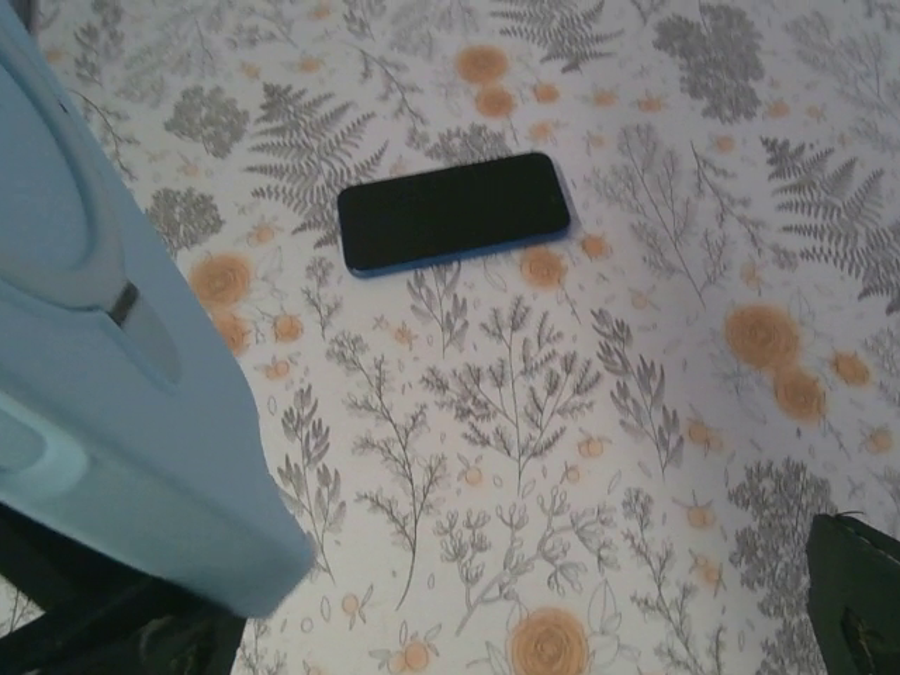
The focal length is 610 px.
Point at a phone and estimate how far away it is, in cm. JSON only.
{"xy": [476, 210], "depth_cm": 39.6}
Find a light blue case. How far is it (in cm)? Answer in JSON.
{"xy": [90, 415], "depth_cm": 6.6}
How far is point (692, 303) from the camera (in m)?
0.381
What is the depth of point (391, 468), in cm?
33.4
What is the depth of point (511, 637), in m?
0.300
